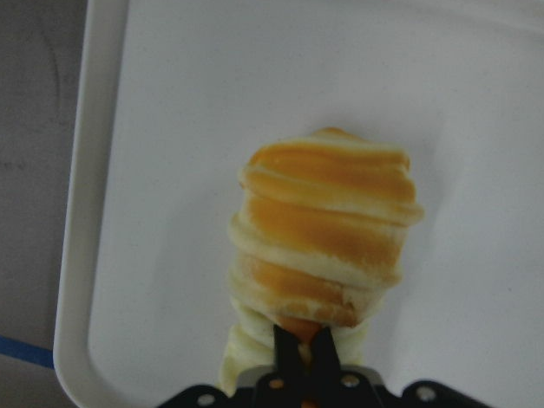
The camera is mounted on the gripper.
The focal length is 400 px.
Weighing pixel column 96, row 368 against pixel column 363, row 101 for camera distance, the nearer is pixel column 363, row 101.
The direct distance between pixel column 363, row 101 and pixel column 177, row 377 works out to 15.8 cm.
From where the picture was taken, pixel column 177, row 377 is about 20.0 cm away.
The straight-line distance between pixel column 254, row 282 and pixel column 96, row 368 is 11.3 cm.
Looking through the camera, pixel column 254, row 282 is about 14.2 cm away.
